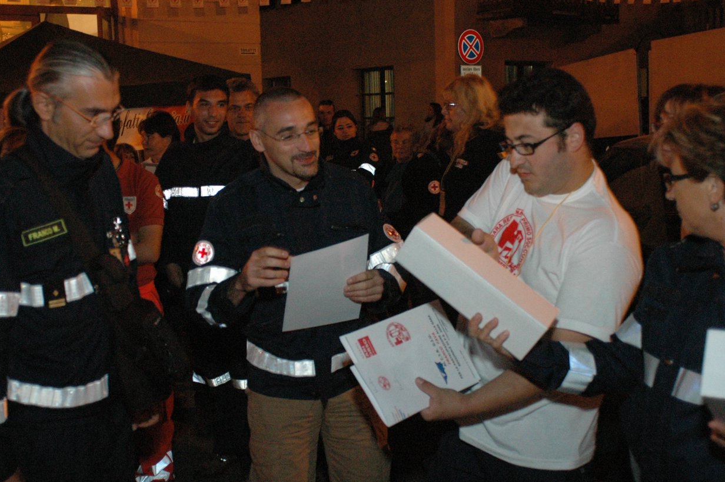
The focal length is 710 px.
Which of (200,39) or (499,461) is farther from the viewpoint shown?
(200,39)

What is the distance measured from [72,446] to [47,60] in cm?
136

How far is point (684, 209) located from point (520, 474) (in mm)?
1081

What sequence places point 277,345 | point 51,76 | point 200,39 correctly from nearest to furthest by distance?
point 51,76, point 277,345, point 200,39

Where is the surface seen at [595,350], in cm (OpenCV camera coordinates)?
(71, 33, 220)

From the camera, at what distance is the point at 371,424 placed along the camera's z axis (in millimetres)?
3151

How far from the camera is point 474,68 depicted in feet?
33.6

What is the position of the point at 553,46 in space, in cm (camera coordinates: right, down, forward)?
(539, -551, 2017)

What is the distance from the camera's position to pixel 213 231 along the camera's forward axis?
3.06m

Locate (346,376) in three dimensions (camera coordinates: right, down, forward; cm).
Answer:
(-7, 58, 309)

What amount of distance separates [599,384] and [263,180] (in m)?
1.61

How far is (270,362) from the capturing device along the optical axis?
299cm

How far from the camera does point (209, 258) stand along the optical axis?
3.06m

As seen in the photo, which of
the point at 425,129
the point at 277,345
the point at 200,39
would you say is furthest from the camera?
the point at 200,39

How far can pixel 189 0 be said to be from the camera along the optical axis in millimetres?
11671

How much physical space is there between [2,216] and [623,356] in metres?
2.04

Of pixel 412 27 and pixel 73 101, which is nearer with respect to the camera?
pixel 73 101

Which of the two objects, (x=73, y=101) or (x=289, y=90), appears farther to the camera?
(x=289, y=90)

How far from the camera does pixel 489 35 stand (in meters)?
18.7

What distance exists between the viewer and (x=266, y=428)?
118 inches

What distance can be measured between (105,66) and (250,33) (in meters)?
10.4

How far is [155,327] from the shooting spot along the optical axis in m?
2.54

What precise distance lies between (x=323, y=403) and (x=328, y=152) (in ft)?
24.4
